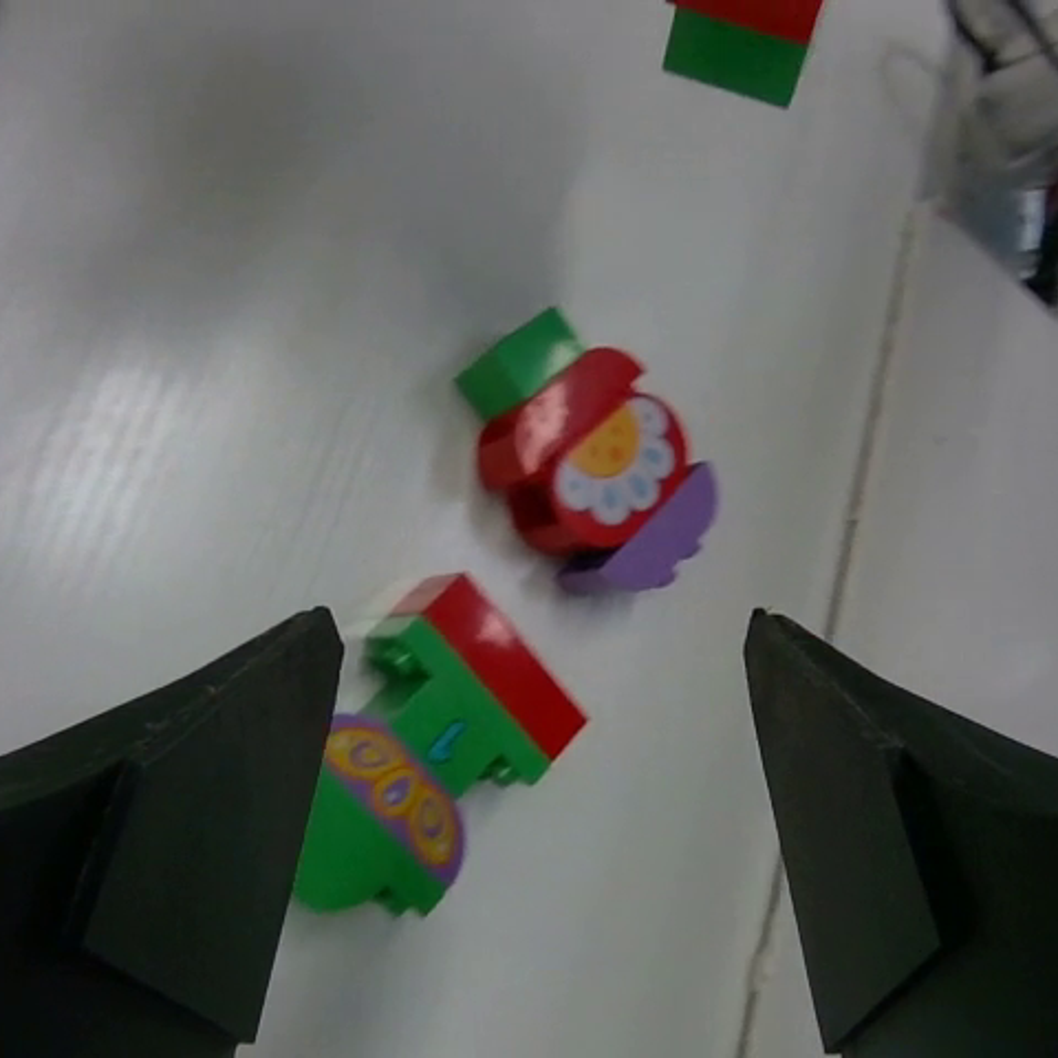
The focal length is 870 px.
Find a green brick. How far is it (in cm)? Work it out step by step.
Position in the image: (717, 54)
Opposite edges: (670, 38), (798, 78)
Size in pixels = √((798 − 670)² + (78 − 38)²) = 134 px
Real size ≈ 2.9 cm
Depth = focal length × real size / size in pixels = 870 × 2.9 / 134 = 18.8 cm
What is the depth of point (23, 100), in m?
0.239
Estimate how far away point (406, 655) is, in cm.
24.9
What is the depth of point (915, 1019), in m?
0.081
